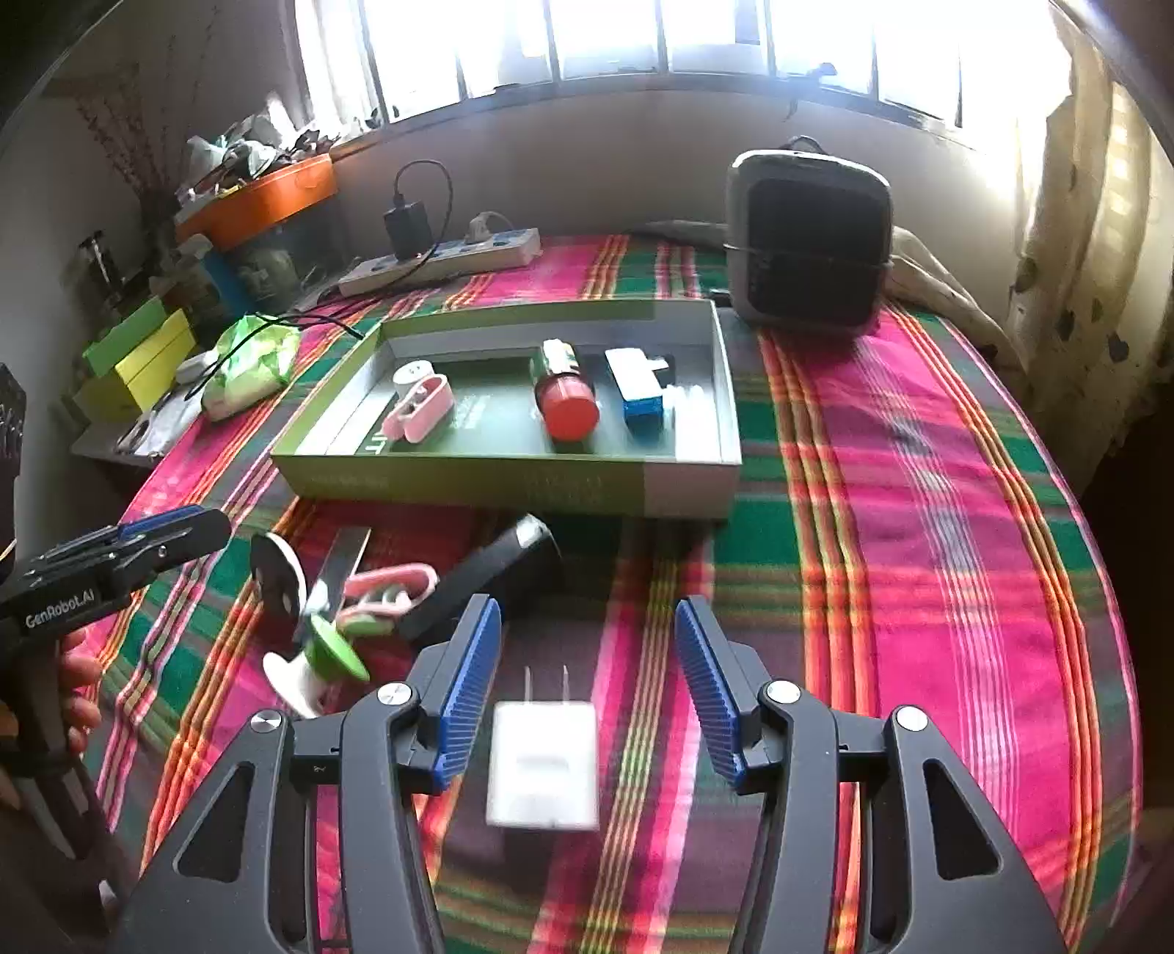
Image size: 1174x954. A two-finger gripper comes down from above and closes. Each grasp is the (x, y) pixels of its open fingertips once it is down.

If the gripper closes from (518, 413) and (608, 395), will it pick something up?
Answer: Yes

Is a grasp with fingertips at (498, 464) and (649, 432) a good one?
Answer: No

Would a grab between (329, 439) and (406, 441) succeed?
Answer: No

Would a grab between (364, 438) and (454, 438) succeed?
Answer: Yes

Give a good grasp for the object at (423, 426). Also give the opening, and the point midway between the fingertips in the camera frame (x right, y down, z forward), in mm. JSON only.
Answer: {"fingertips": [[378, 404], [475, 407]], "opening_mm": 76, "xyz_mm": [-101, -55, 268]}

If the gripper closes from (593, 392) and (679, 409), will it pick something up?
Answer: No

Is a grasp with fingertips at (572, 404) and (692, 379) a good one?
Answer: No

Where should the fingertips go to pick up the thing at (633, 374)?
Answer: [[601, 393], [663, 387]]

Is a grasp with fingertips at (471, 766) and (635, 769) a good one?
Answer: Yes

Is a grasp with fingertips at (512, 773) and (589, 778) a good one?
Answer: No

